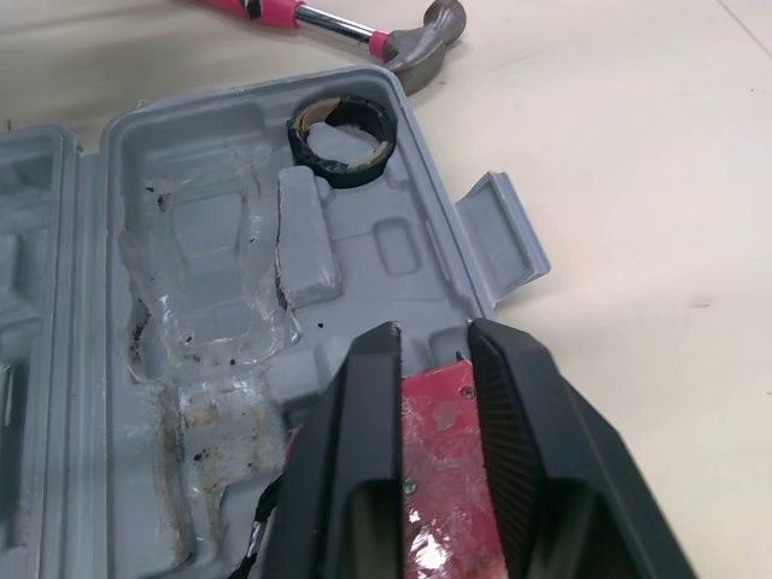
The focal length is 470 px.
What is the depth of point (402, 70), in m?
0.214
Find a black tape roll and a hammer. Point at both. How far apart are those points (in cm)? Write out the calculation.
Black tape roll: pixel (341, 136), depth ≈ 19.9 cm
Hammer: pixel (415, 54), depth ≈ 21.6 cm
Difference across the image ≈ 5.4 cm
Depth difference = 21.6 − 19.9 = 1.7 cm
Total distance = √(difference across the image² + depth difference²) = √(5.4² + 1.7²) = 5.7 cm
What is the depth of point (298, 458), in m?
0.064
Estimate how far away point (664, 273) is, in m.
0.178
